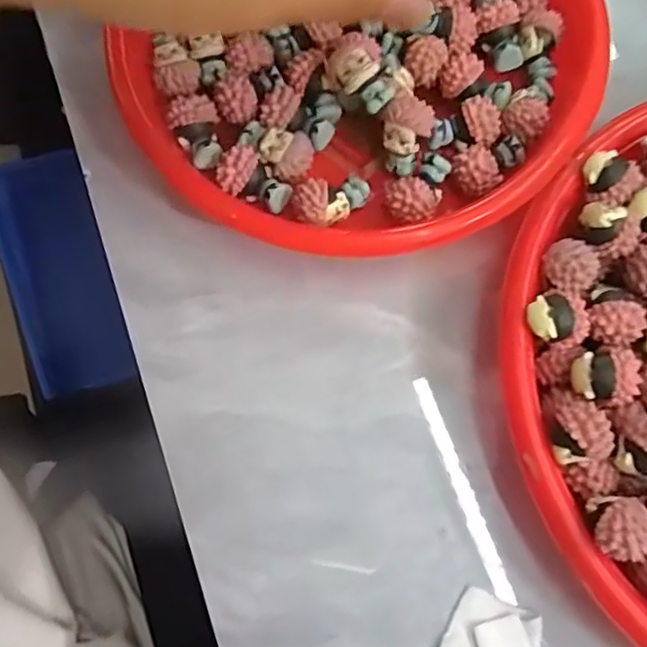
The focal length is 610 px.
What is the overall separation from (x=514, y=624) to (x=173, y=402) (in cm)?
14.5

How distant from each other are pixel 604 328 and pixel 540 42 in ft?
0.425

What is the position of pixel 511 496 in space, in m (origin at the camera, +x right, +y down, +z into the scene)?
(0.069, 0.064, 0.220)

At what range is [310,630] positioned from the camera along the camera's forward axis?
208mm

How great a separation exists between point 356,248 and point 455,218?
0.125 ft

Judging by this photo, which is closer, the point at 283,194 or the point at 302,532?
the point at 302,532

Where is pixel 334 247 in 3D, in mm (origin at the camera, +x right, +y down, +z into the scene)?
(4, -27, 221)

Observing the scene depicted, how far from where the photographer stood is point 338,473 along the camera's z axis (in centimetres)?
22.2

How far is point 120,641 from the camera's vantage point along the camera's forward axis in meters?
0.321

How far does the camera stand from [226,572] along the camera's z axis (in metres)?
0.213

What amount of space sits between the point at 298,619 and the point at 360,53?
20.7 cm

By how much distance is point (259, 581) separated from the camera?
21.3 centimetres

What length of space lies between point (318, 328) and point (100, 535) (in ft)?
0.717

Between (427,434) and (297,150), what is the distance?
120 millimetres

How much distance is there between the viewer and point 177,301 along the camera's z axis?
0.245 m

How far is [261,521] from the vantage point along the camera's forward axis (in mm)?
219

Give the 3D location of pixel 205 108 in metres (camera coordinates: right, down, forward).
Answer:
(-0.047, -0.087, 0.251)

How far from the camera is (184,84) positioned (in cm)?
25.6

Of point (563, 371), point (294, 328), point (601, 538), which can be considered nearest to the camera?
point (601, 538)

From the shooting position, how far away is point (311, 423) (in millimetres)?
228

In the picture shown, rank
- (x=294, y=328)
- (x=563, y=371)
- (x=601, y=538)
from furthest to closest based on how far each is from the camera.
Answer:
(x=294, y=328)
(x=563, y=371)
(x=601, y=538)

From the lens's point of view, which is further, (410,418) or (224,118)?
(224,118)
